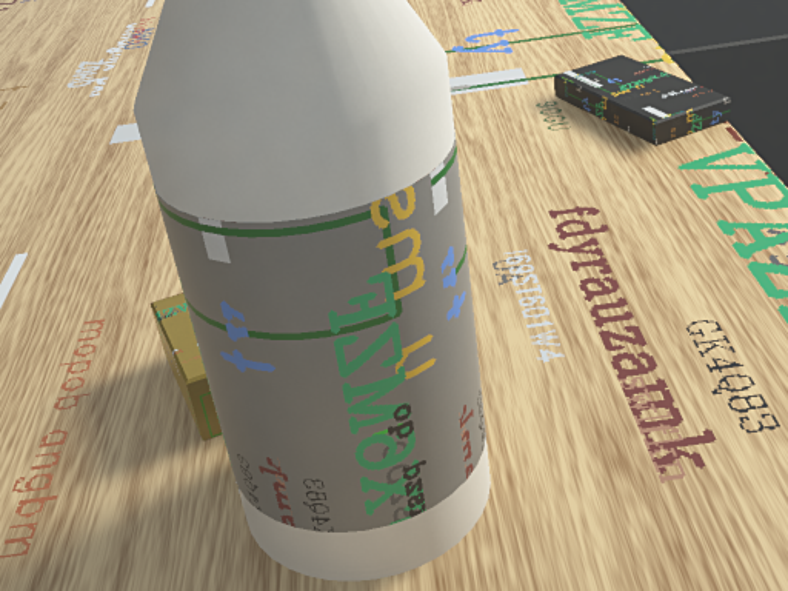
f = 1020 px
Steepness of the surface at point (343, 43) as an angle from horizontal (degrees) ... 60 deg
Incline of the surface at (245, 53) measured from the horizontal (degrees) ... 60 deg
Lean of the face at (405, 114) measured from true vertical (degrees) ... 0 deg
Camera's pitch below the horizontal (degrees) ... 32 deg
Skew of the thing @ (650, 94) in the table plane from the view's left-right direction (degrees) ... 64 deg
